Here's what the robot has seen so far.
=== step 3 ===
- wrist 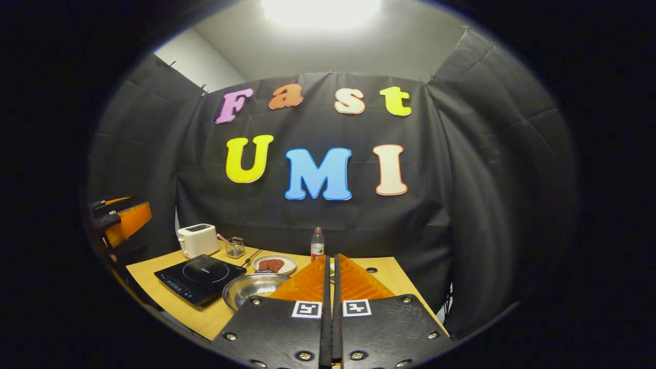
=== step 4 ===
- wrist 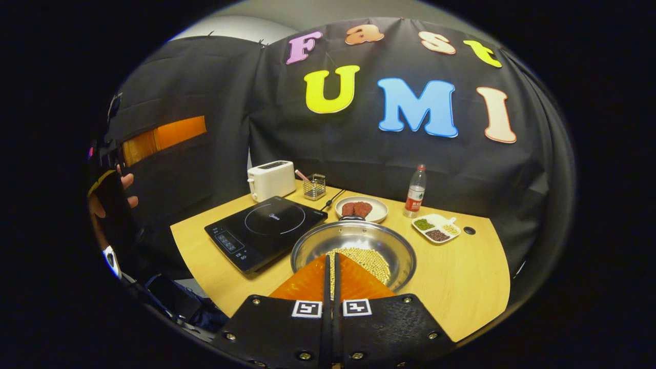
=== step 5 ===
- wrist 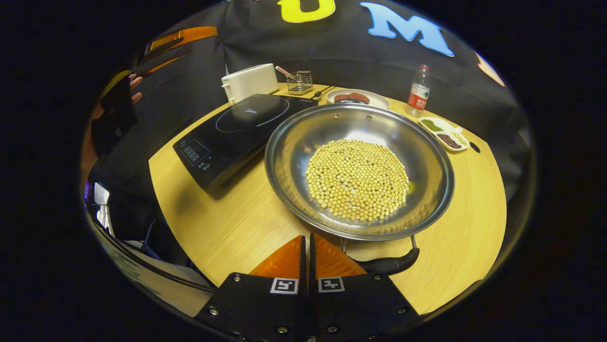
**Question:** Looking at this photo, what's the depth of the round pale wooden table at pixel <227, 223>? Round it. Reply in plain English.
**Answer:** Its depth is about 20 cm.

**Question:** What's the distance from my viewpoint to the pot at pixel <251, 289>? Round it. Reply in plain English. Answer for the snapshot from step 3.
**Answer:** Looks like 41 cm.

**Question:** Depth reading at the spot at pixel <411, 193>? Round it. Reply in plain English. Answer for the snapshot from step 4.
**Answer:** Its depth is about 56 cm.

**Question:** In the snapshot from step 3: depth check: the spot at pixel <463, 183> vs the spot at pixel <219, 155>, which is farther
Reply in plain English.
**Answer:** The spot at pixel <219, 155> is further.

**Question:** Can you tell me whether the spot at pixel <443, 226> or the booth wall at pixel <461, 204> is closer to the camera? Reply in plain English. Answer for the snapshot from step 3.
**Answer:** The booth wall at pixel <461, 204> is nearer the lens.

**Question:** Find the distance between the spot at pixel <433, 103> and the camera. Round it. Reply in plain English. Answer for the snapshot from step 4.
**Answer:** Close to 50 cm.

